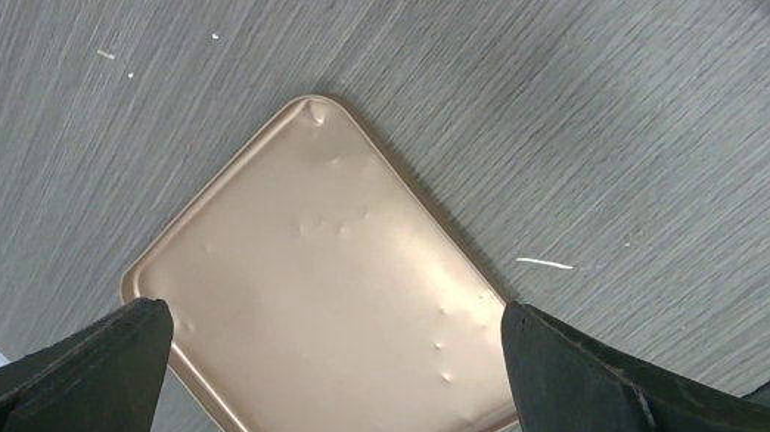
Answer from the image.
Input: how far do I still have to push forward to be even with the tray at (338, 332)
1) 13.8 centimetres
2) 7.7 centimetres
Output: 2
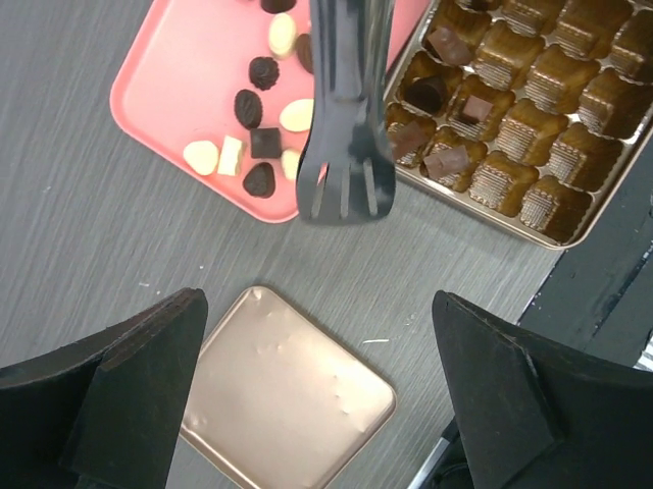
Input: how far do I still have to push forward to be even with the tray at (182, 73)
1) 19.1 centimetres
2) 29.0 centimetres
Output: 2
